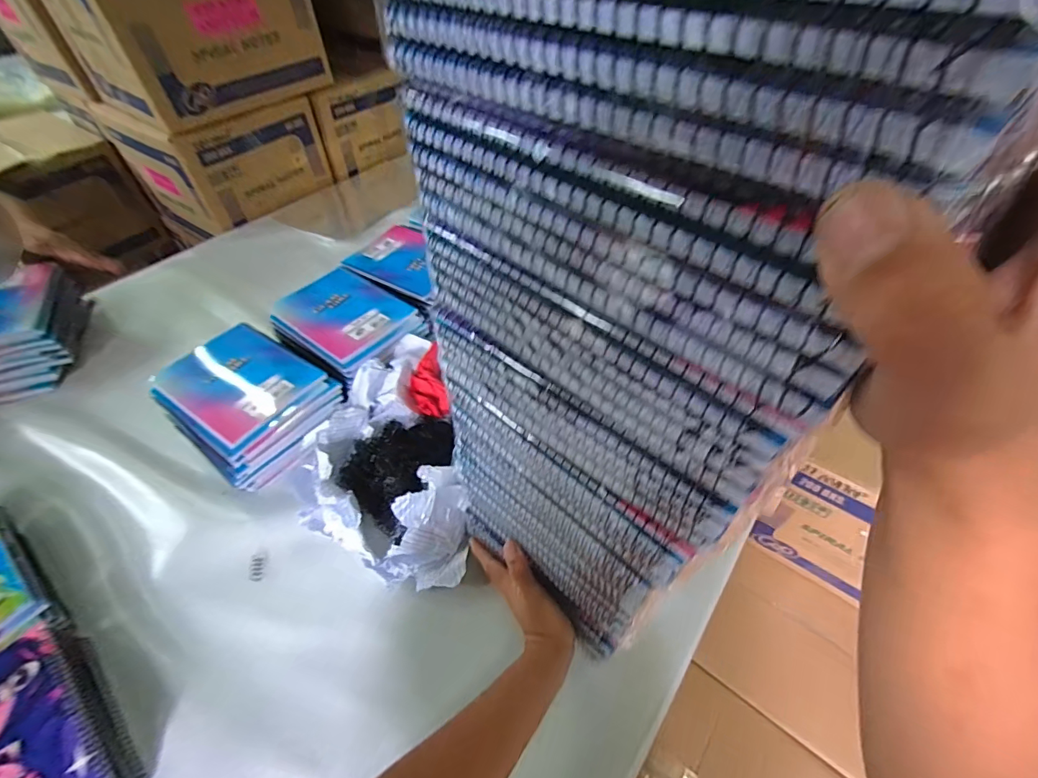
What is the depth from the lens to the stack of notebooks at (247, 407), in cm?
63.7
